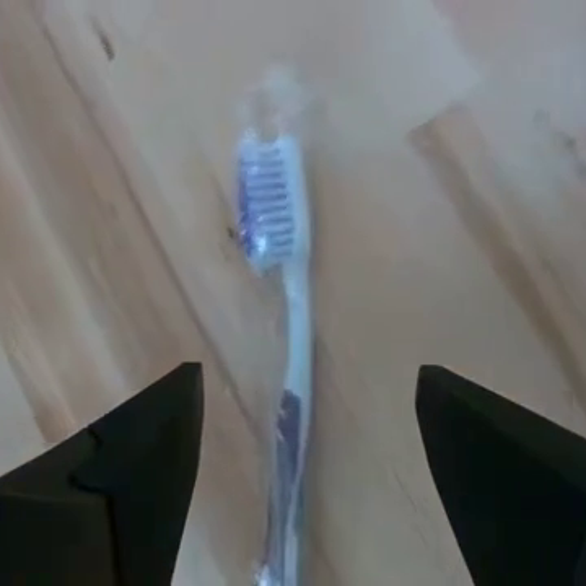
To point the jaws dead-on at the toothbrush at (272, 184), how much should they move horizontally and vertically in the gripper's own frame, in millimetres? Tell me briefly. You'd move 8 mm left and 34 mm up.
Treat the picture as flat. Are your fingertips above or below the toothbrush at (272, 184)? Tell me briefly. In the picture, the fingertips are below the toothbrush at (272, 184).
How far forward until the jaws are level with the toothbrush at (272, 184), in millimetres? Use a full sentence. For the fingertips to be even with the toothbrush at (272, 184), the arm must advance 44 mm.
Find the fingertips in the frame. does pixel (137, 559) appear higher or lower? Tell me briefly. In the frame, pixel (137, 559) appears lower than the fingertips.
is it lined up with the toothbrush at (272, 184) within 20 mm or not no
